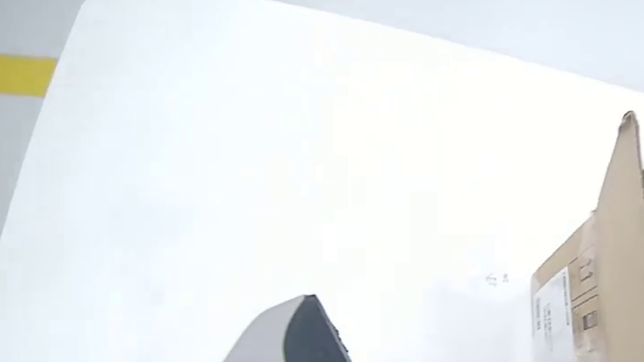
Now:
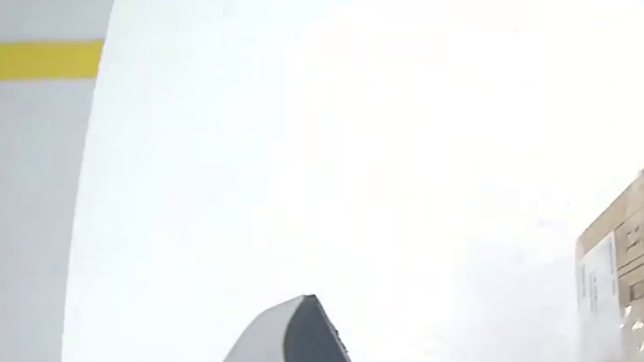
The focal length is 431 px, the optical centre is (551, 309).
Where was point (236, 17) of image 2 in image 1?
[202, 54]
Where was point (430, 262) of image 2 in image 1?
[388, 296]
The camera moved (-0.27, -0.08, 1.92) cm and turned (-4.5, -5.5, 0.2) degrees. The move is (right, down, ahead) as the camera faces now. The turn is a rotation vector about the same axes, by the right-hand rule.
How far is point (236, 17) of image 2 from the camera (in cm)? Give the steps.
Match in image 1: (202, 54)
Lens distortion: too large to triangulate
Depth by eye ≈ 37.2 cm
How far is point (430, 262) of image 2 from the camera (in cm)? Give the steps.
Match in image 1: (388, 296)
Lens distortion: small
Corrected for the turn = (388, 296) rotated by (4.5, 5.5, -0.2) degrees = (433, 263)
Disparity in x = 433 − 430 = 3 px, too small to triangulate
Depth by eye ≈ 39.5 cm
